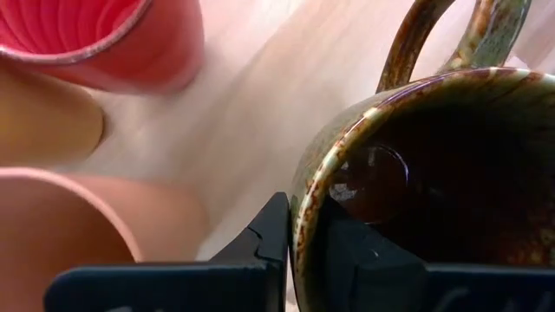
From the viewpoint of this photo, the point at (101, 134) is 211 millimeters away.
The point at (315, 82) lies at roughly 211 millimeters from the camera.
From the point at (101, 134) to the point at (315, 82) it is 167 millimeters.
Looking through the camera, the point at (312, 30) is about 212 millimeters away.
